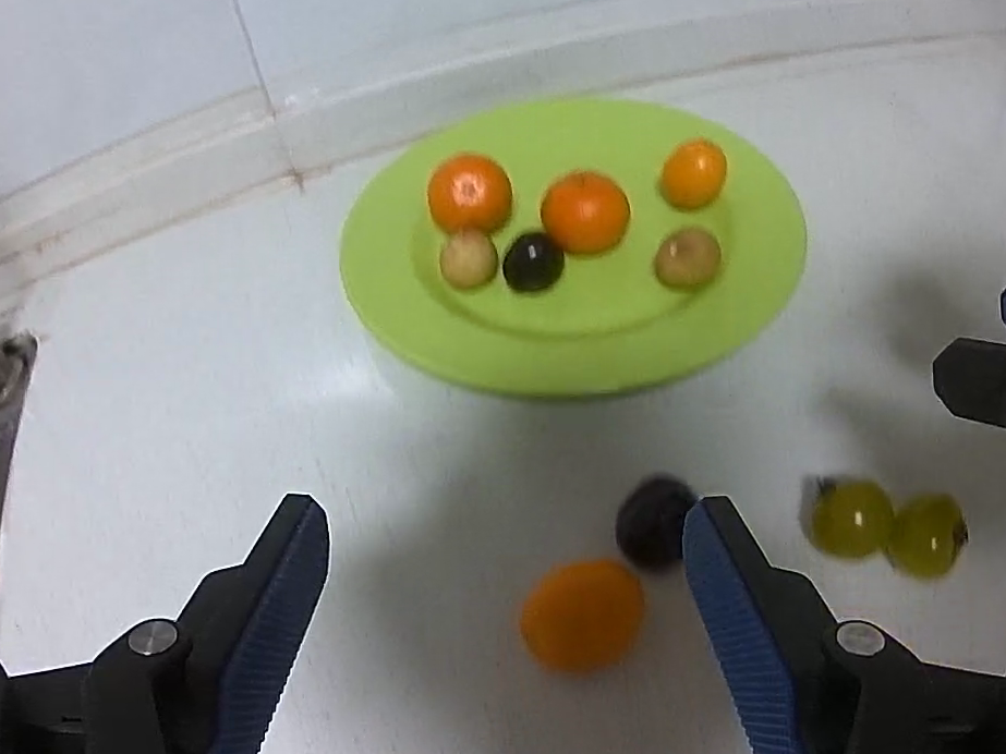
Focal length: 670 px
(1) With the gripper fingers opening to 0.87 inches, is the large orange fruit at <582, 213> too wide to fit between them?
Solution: yes
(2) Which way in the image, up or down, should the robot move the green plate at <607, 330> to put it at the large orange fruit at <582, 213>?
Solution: up
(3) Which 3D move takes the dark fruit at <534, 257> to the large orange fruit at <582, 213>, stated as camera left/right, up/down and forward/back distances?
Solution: right: 0.8 inches; up: 0.8 inches; forward: 0.3 inches
